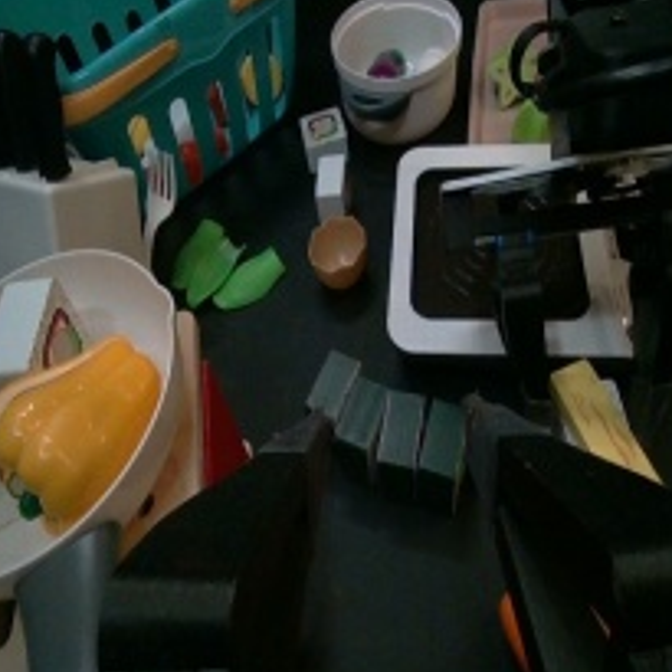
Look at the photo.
- distance from camera to point (172, 608): 7.2 centimetres
- point (195, 657) depth from viewpoint: 7.1 centimetres
- measured depth of point (139, 667): 7.1 centimetres
- point (195, 657) distance from point (172, 608): 0.6 centimetres
